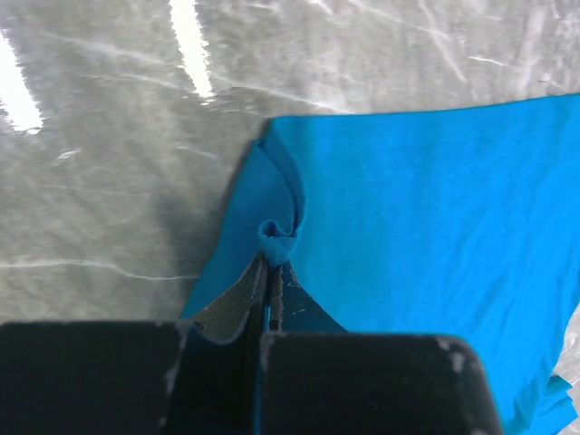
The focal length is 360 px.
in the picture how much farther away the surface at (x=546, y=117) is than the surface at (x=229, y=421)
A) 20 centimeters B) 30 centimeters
A
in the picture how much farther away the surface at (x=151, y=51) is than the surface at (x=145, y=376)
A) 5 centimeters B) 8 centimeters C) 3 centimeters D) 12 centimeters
D
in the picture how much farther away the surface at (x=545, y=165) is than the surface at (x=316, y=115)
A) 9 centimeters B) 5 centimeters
A
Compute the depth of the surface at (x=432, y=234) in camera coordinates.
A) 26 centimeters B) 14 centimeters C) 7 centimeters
A
